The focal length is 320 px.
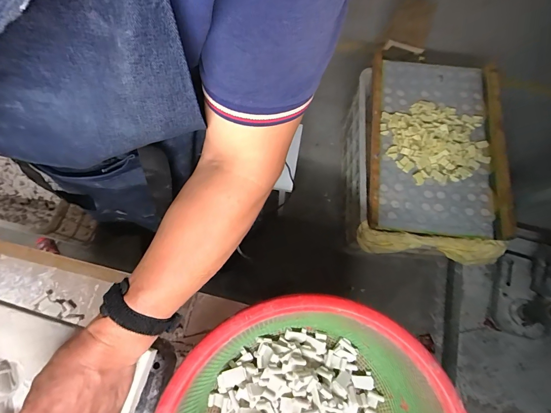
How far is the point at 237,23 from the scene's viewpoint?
198mm

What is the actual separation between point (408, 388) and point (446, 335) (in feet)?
2.433

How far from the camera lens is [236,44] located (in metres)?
0.208

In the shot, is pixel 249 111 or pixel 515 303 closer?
pixel 249 111

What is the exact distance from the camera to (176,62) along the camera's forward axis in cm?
19.8

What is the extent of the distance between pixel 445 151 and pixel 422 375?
0.726 m

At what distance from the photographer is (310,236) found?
1.385 m

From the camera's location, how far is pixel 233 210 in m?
0.281

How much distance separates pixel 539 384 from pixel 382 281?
56.3 cm

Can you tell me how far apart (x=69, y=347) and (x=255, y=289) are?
117.6cm

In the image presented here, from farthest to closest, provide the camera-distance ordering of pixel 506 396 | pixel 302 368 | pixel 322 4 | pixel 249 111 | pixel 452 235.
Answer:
pixel 506 396, pixel 452 235, pixel 302 368, pixel 249 111, pixel 322 4

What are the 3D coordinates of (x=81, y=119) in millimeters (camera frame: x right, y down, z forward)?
(-149, -67, 242)

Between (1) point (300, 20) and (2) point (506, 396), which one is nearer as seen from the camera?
(1) point (300, 20)

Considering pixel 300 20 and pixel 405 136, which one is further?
pixel 405 136

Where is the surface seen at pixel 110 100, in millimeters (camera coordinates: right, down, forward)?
(-112, -72, 214)

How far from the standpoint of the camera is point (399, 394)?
1.746 feet

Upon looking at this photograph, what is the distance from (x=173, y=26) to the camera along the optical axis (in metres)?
0.179

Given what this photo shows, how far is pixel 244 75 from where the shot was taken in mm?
220

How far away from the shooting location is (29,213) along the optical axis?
116.3 cm

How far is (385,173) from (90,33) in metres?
0.939

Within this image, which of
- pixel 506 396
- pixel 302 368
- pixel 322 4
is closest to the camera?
pixel 322 4

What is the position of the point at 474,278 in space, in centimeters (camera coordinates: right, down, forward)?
(73.8, 26.9, 117.1)

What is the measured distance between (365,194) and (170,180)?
0.686 meters
